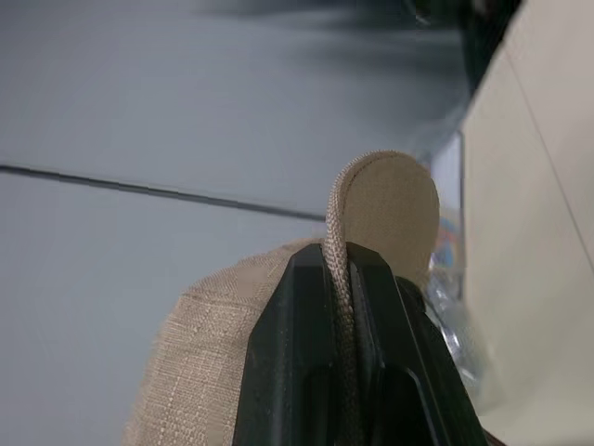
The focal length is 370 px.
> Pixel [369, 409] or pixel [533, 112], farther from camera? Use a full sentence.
Between pixel [533, 112] and pixel [369, 409], the one that lies farther from the camera is pixel [533, 112].
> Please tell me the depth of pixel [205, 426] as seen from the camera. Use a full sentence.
Seen from the camera, pixel [205, 426] lies at a depth of 87 millimeters.
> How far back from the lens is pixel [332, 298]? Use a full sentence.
The depth of pixel [332, 298] is 72 millimeters.
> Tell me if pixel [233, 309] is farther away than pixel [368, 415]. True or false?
true
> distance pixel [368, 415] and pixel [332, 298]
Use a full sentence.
As the crow flies, pixel [368, 415] to pixel [332, 298] is 21 millimeters.
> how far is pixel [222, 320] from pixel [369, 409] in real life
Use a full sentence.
The vector from pixel [369, 409] to pixel [222, 320] has a length of 52 millimeters.
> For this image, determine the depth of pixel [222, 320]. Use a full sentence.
The camera sees pixel [222, 320] at a depth of 102 millimeters.
